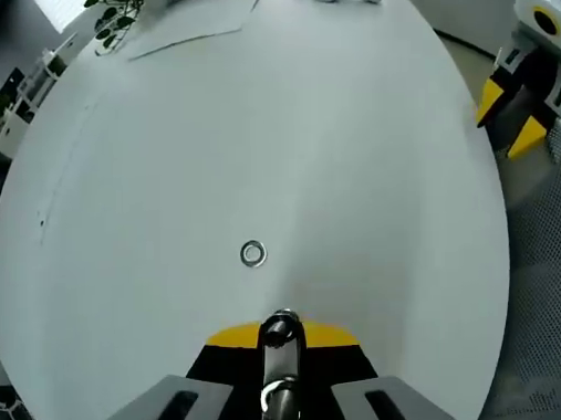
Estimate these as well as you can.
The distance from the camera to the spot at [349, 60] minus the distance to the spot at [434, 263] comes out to 7.9 centimeters.
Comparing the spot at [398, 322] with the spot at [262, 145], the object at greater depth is the spot at [262, 145].
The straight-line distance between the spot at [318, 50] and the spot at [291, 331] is 29.6 centimeters.
